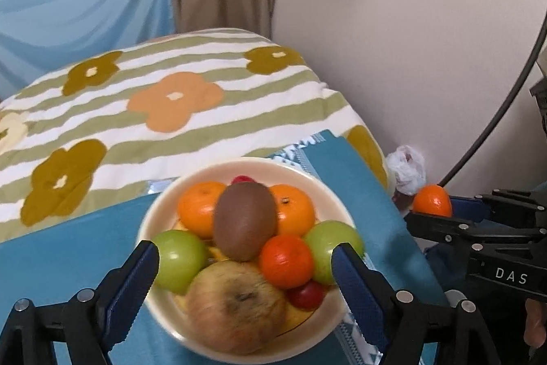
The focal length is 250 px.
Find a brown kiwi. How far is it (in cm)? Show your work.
Location: (244, 225)
Opposite edges: (219, 249), (269, 188)
Size in pixels = sqrt((269 - 219)**2 + (249 - 188)**2) = 79 px
Real size ~ 5.9 cm
Depth = focal length * real size / size in pixels = 250 * 5.9 / 79 = 18.7 cm
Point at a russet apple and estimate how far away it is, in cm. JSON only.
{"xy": [235, 311], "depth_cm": 14.1}
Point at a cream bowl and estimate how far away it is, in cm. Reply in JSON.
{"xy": [166, 319], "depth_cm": 16.5}
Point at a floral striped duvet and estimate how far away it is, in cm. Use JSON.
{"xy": [166, 99], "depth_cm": 68.7}
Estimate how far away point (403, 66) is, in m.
0.604
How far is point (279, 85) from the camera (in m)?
0.716
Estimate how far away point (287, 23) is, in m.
1.047
